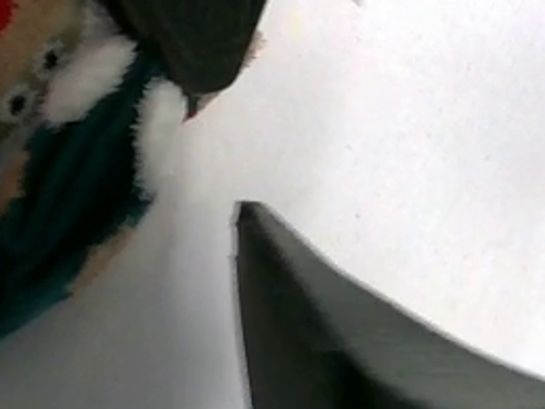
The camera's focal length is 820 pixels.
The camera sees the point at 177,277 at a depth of 17.7 centimeters.
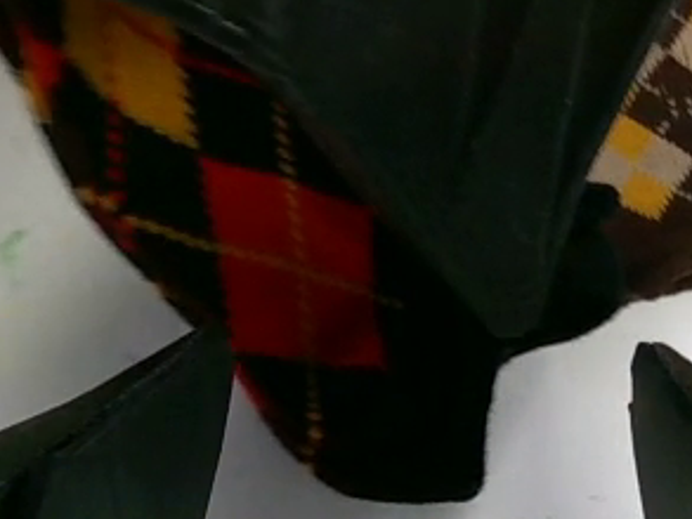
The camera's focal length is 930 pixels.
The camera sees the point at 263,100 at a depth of 18.2 centimeters.
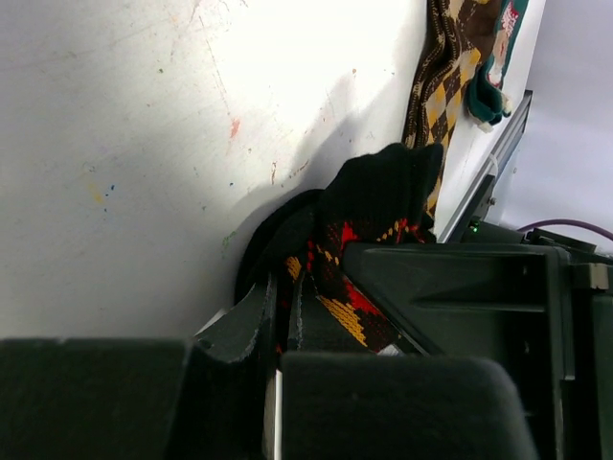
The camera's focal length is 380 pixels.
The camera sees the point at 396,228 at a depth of 14.2 centimeters.
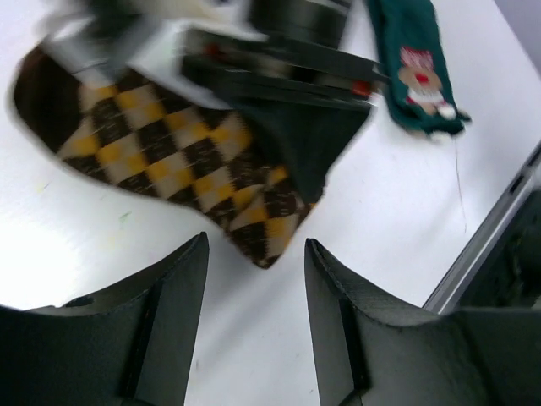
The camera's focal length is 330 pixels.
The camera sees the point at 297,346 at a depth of 24.3 centimeters.
